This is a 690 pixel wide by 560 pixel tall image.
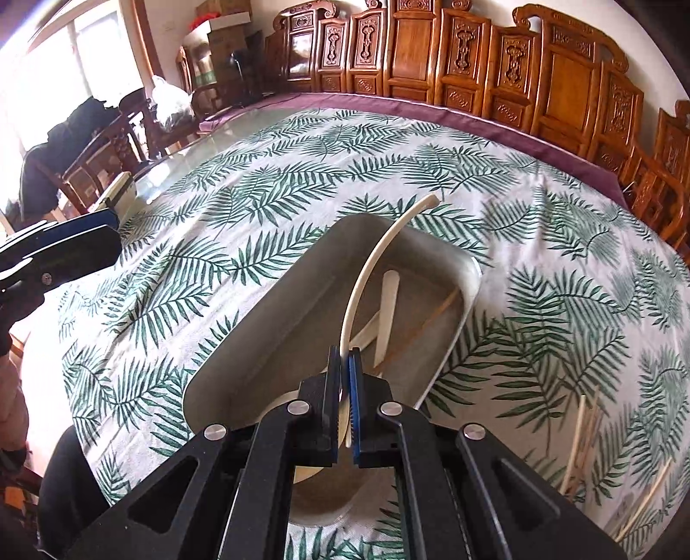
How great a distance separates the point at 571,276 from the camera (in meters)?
0.22

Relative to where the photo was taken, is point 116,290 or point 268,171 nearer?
point 116,290

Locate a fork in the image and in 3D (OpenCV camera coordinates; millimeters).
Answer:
(384,314), at (33, 19, 207)

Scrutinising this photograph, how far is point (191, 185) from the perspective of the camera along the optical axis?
418 mm

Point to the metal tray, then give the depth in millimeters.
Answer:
[266, 327], 187 millimeters

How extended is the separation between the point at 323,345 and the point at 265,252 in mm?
129

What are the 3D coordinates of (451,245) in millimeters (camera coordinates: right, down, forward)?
(80, -34, 184)

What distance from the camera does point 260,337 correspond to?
186mm

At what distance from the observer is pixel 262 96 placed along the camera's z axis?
1277mm

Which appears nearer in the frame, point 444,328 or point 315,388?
point 315,388

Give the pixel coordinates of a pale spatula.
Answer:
(362, 279)

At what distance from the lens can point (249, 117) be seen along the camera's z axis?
2.118ft

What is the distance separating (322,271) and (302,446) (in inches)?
6.43

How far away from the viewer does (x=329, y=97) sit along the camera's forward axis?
105.9 cm

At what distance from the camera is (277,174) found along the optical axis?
38.1 centimetres

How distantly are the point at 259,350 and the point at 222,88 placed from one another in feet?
5.76

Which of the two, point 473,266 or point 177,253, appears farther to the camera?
point 177,253

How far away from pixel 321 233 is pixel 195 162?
44.2 centimetres

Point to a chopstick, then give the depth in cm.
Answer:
[447, 301], 20.6 cm

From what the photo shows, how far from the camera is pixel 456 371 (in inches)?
7.18

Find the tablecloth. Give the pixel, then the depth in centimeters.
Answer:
[216, 257], 28.3 centimeters

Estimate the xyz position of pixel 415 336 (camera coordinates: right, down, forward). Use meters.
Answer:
(0.056, 0.036, 0.201)
